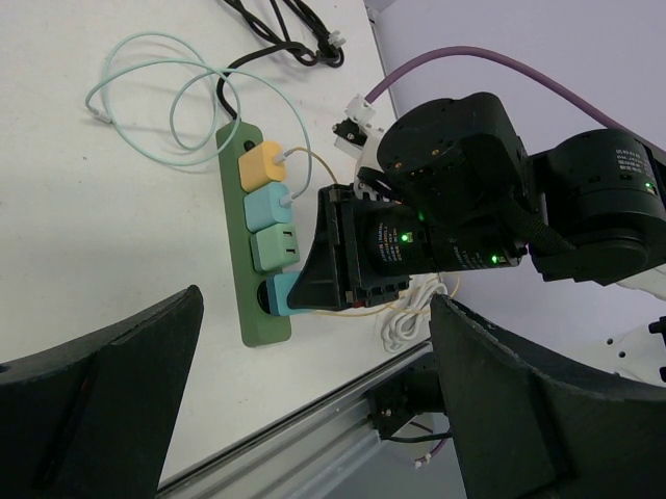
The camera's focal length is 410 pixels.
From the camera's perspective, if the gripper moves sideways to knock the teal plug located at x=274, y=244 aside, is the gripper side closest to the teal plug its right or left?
left
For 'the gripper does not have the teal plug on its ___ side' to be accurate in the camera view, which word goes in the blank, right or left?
right
